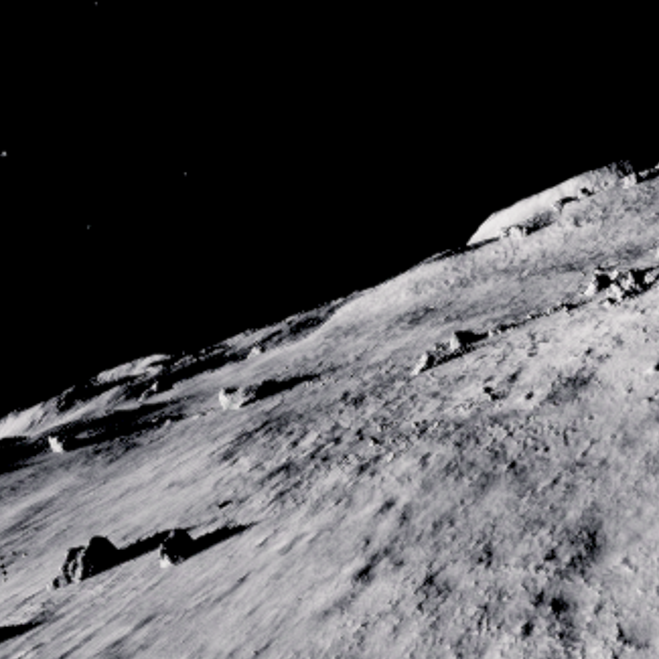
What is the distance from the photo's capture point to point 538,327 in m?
38.7

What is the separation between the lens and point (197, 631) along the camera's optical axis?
1366 cm

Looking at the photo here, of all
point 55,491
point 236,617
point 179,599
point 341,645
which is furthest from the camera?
point 55,491

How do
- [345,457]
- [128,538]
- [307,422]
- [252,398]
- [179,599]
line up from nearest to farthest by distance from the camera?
[179,599], [345,457], [128,538], [307,422], [252,398]

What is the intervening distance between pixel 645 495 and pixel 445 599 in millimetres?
3639

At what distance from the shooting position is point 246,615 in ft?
43.6

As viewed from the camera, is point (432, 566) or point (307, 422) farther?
point (307, 422)

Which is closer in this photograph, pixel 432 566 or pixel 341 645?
pixel 341 645

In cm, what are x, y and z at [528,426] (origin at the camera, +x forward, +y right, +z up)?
(1699, 531, -261)

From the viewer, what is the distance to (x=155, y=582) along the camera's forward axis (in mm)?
19238

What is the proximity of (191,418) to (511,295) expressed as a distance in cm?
4096

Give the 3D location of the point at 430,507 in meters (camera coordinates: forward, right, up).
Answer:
(14.42, 2.29, -3.96)

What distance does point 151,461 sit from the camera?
178 feet

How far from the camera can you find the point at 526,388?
2148 cm

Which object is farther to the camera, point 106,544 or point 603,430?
point 106,544

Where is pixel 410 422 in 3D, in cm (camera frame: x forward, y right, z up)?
(2558, 327, -371)

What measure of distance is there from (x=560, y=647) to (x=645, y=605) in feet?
3.79

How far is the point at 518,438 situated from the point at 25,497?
6270 cm

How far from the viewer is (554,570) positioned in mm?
9443

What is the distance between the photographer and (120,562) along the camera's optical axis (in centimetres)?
2452

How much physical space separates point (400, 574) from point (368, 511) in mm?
4542

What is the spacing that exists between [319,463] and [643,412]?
14.6m

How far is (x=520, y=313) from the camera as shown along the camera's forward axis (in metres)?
53.6
